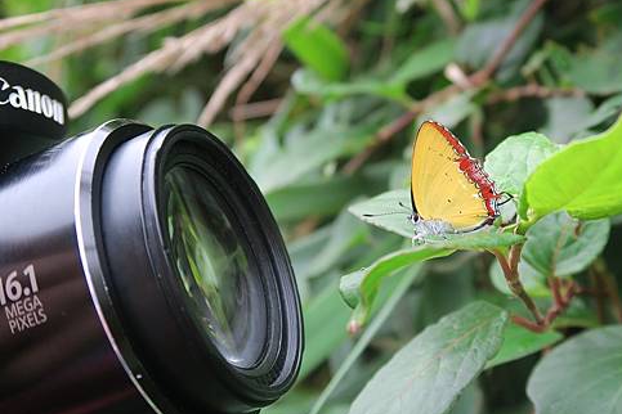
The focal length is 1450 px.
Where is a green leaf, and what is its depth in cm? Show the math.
Pixel: (402, 225)
Opposite edges: (350, 206), (522, 242)
Span in pixels = sqrt((522 - 350)^2 + (242 - 206)^2) = 176 px
Real span: about 3.8 cm
Distance from the camera = focal length * real span / span in pixels = 1450 * 3.8 / 176 = 31.3 cm
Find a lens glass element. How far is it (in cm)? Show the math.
Pixel: (214, 265)
Opposite edges: (178, 165), (247, 368)
Span in pixels = sqrt((247 - 178)^2 + (368 - 165)^2) = 214 px
Real span: about 5.2 cm
Distance from the camera = focal length * real span / span in pixels = 1450 * 5.2 / 214 = 35.2 cm
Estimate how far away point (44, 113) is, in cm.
34.6
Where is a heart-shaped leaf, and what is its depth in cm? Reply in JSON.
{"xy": [595, 171], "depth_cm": 28.3}
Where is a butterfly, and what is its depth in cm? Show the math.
Pixel: (448, 185)
Opposite edges: (425, 121), (465, 232)
Span in pixels = sqrt((465 - 425)^2 + (232 - 121)^2) = 118 px
Real span: about 2.5 cm
Distance from the camera = focal length * real span / span in pixels = 1450 * 2.5 / 118 = 30.7 cm
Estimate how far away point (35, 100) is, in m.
0.343
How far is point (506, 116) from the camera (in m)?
0.461
